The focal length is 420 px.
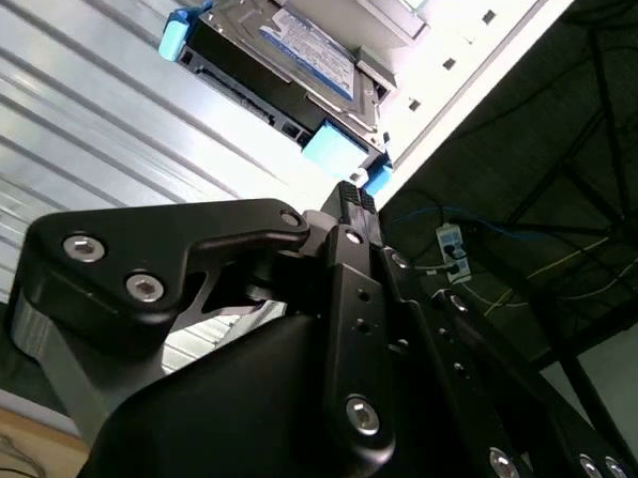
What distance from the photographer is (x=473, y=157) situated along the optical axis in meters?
1.228

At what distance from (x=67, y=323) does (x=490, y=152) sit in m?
1.293

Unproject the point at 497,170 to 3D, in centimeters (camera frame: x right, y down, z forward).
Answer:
(52.7, -20.2, 124.3)

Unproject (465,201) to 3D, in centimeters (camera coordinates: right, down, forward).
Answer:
(45.4, -11.6, 131.0)

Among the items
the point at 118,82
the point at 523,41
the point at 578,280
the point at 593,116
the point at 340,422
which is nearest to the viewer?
the point at 340,422

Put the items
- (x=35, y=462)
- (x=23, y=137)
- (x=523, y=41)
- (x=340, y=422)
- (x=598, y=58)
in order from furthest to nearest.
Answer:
1. (x=598, y=58)
2. (x=35, y=462)
3. (x=23, y=137)
4. (x=523, y=41)
5. (x=340, y=422)

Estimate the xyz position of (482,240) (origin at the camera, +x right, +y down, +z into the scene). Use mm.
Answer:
(531, 4, 1369)

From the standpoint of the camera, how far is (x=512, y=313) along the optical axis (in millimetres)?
1537

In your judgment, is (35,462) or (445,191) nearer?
(35,462)

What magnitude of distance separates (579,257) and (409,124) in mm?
1303

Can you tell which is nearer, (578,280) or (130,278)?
(130,278)

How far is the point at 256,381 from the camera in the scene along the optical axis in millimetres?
71

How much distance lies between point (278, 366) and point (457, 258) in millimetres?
1403

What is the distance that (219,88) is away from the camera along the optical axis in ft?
0.633

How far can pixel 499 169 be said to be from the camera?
124.1cm

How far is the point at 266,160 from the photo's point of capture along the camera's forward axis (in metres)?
0.378

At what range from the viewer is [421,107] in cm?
34.2

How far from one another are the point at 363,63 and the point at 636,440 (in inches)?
59.26

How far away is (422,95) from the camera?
33.7 centimetres

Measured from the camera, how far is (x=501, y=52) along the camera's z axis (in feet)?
1.032

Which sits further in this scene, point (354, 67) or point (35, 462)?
point (35, 462)

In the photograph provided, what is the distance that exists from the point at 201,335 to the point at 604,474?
1.580ft

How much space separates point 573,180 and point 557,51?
0.337 meters
